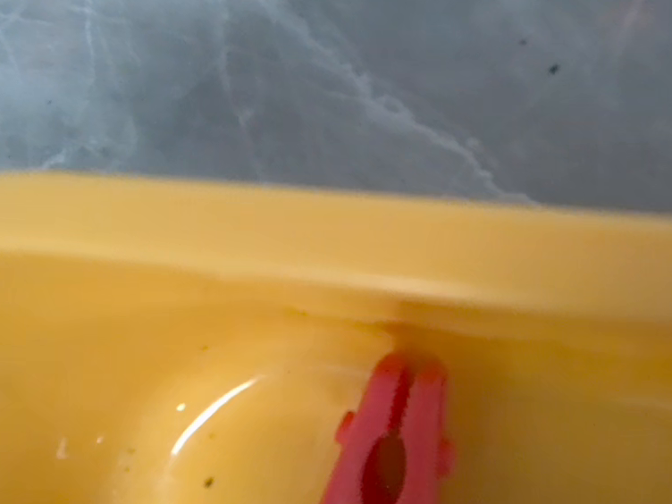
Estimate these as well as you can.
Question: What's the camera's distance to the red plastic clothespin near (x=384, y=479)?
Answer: Its depth is about 9.2 centimetres.

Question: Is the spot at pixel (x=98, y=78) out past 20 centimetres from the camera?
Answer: no

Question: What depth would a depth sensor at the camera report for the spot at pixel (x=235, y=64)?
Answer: The camera is 11.6 centimetres from the spot at pixel (x=235, y=64).

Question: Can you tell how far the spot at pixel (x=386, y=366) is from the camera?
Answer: Its depth is about 9.4 centimetres.

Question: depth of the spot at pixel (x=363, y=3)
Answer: It's 10.9 centimetres away.

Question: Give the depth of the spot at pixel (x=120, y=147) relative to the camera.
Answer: Depth: 12.2 centimetres.

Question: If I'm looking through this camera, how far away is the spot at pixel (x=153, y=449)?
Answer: Somewhere near 11.0 centimetres.

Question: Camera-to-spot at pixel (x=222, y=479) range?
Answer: Depth: 10.7 centimetres.

